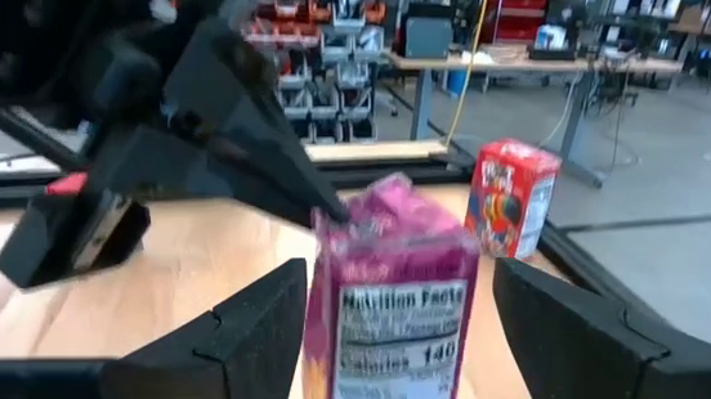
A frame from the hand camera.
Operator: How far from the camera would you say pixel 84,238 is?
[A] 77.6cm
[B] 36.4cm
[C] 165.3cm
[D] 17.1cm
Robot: [D] 17.1cm
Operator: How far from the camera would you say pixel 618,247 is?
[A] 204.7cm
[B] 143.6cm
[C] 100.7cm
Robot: [A] 204.7cm
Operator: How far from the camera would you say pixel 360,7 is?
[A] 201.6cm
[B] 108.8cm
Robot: [A] 201.6cm
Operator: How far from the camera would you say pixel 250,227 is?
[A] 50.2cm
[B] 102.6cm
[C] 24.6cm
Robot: [A] 50.2cm
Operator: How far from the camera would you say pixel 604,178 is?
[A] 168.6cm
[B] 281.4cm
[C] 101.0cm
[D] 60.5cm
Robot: [B] 281.4cm
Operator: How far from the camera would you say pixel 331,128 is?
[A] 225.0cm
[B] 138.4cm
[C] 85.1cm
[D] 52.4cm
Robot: [A] 225.0cm
